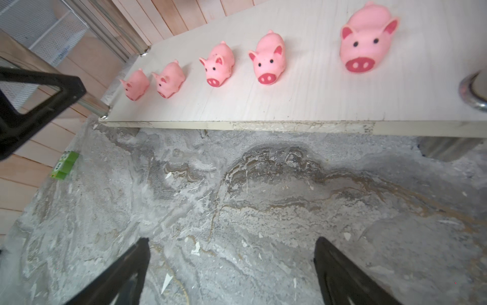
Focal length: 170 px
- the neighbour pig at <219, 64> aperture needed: 4.1 cm
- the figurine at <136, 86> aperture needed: 4.2 cm
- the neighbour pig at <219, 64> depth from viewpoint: 19.3 cm
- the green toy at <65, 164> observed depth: 44.8 cm
